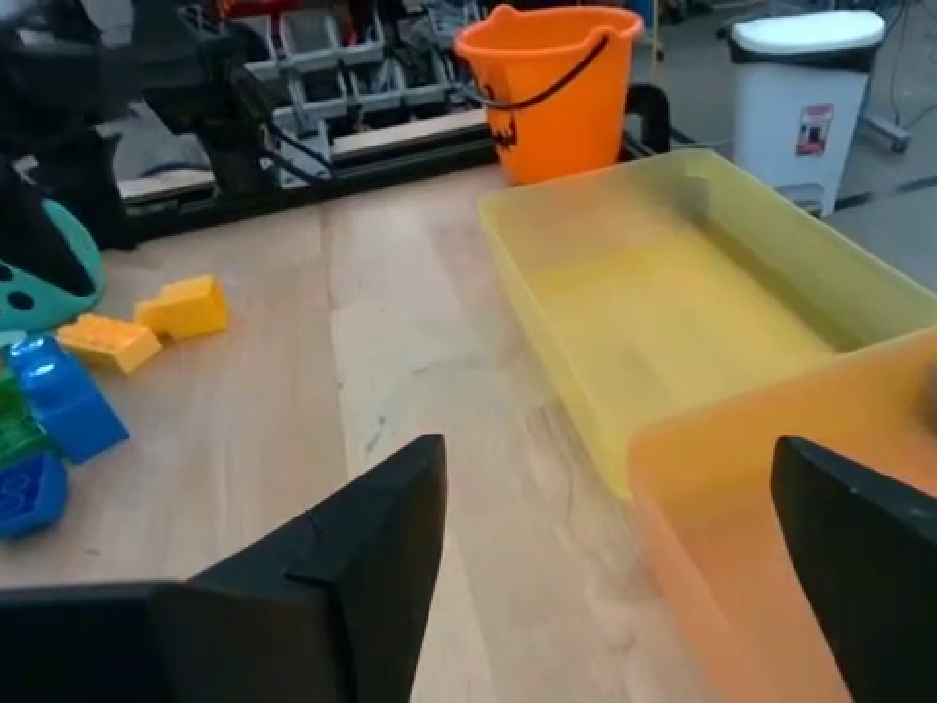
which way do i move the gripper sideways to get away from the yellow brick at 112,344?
right
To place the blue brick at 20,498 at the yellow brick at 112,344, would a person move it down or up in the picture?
up
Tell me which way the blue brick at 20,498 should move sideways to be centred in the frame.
right
